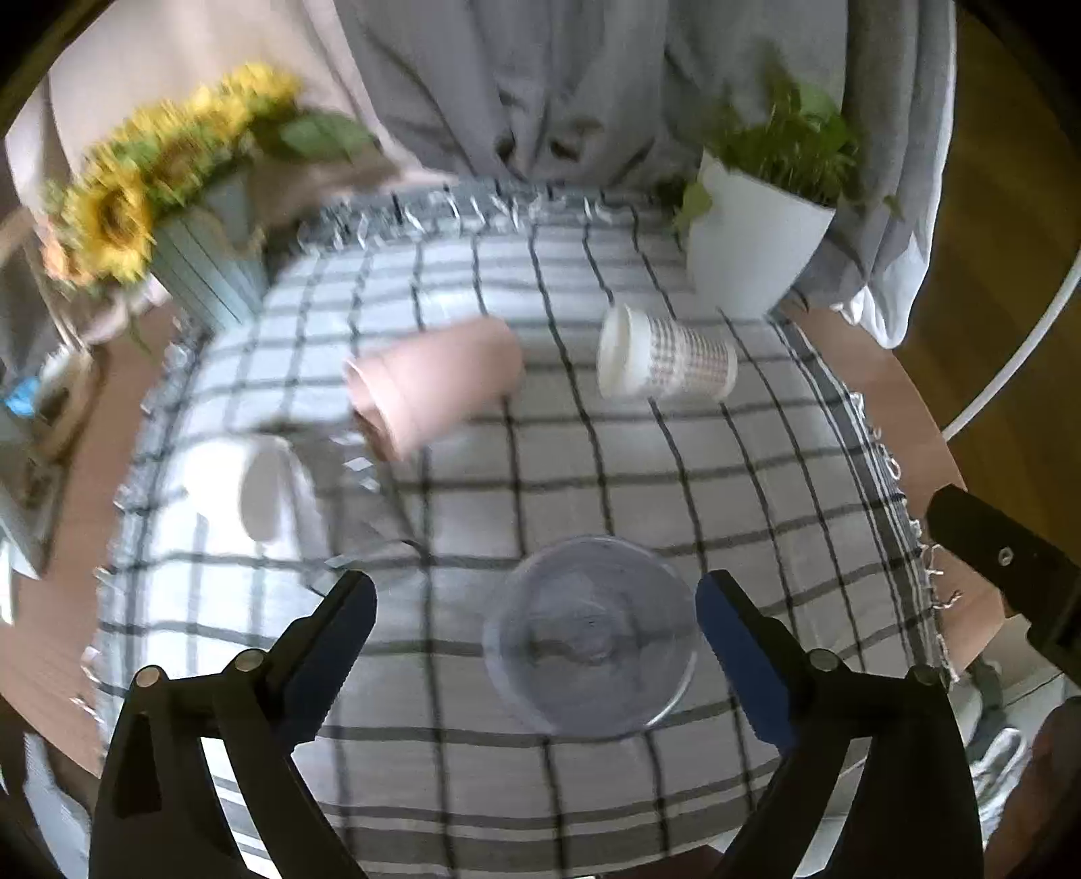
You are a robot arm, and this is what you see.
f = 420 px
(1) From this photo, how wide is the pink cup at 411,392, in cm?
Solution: I'd say 6.2 centimetres.
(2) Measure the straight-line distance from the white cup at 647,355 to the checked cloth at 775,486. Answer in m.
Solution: It's about 0.142 metres.
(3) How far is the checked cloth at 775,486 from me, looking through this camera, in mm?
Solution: The camera is 279 millimetres from the checked cloth at 775,486.
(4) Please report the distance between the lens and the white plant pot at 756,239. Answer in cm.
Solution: Looks like 29.6 centimetres.
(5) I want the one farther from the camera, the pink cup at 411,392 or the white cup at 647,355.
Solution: It would be the white cup.
